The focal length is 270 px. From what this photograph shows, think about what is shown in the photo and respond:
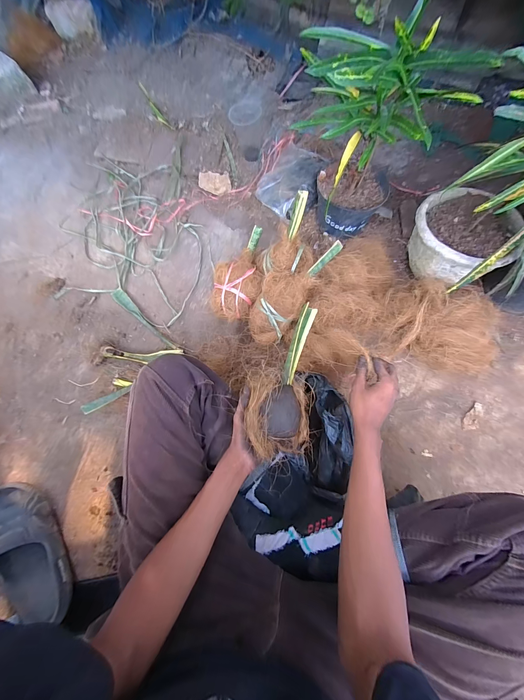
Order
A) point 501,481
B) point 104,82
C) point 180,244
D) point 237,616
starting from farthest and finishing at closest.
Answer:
point 104,82 → point 180,244 → point 501,481 → point 237,616

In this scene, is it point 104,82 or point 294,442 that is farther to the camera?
point 104,82

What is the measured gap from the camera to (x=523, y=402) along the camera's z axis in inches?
24.84

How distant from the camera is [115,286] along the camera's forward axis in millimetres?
737

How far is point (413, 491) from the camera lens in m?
0.538

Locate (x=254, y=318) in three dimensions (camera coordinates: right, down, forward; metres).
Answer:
(-0.017, -0.071, 0.624)

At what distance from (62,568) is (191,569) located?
337 mm

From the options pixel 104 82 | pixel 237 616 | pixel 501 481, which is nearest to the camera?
pixel 237 616

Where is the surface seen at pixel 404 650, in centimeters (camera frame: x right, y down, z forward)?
(15.4, 32.5, 29.5)

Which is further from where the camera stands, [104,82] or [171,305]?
[104,82]

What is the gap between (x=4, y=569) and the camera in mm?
512

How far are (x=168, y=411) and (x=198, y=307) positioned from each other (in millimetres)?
330

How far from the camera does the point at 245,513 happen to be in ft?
1.624

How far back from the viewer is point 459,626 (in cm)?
34.0

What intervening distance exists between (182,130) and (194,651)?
3.888 ft

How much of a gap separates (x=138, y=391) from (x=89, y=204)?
64.5 cm

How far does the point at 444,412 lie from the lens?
0.630 meters

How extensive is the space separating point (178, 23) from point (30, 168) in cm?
74.4

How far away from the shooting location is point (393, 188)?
787mm

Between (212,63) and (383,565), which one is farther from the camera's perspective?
(212,63)

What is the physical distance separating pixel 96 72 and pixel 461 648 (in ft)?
5.493

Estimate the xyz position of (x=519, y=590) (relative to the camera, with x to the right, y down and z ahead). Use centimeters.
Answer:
(31.2, 29.0, 32.9)

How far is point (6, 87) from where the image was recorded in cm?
86.3
